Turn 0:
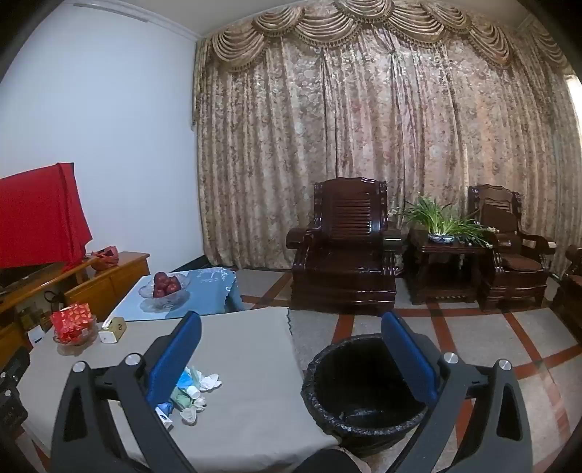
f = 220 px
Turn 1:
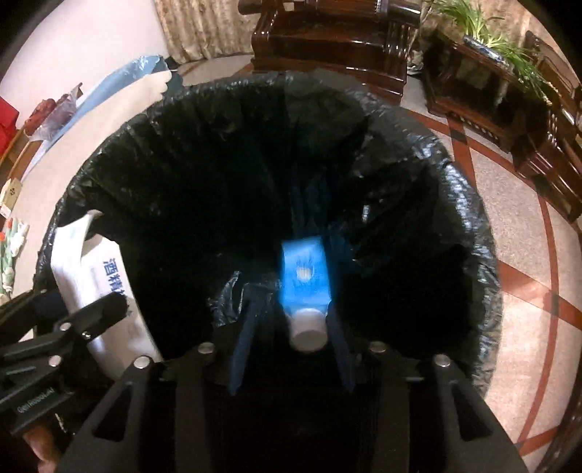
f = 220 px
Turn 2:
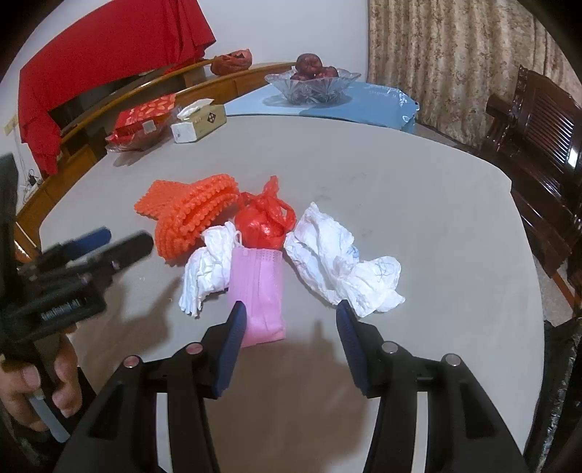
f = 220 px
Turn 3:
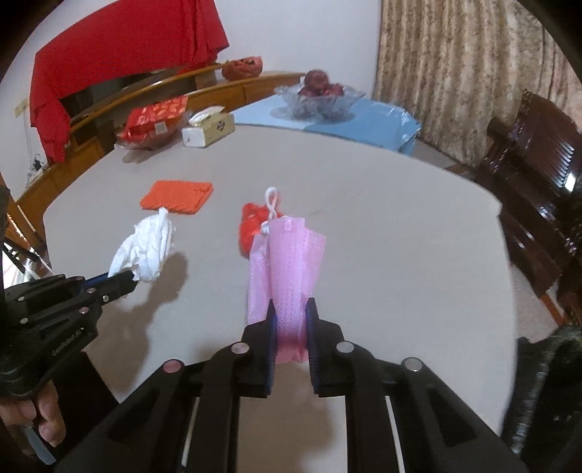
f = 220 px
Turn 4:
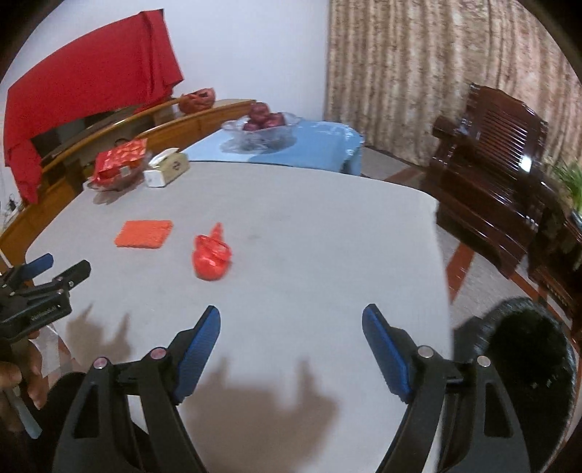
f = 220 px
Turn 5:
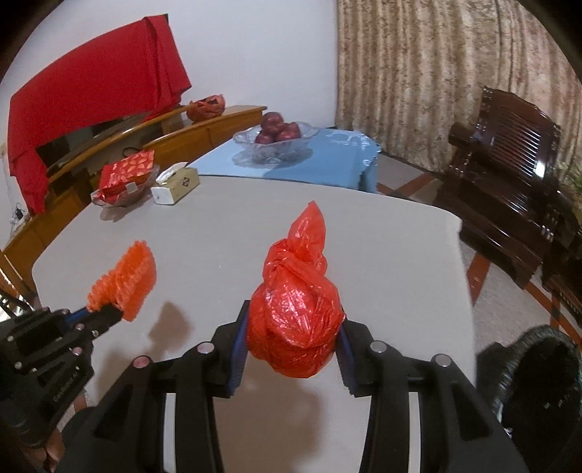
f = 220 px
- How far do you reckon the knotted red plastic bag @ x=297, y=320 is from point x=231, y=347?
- 0.03 m
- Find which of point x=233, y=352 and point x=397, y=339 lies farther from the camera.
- Point x=397, y=339
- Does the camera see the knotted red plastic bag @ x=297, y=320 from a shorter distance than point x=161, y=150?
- Yes
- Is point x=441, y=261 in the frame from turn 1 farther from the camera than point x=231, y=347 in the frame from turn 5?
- Yes
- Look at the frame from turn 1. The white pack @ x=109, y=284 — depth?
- 0.11 m
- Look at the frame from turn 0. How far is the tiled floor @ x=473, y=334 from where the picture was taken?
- 1.07 m
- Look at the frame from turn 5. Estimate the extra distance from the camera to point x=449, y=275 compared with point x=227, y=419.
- 0.12 m
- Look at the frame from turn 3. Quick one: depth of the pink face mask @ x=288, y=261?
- 0.11 m
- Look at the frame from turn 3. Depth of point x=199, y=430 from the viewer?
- 0.04 m
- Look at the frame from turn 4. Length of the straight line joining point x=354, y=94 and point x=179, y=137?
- 1.80 m
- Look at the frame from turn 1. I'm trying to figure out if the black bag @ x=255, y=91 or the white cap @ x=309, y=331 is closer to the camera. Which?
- The white cap
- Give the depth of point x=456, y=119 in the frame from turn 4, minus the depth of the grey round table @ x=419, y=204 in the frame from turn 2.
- 1.01 m
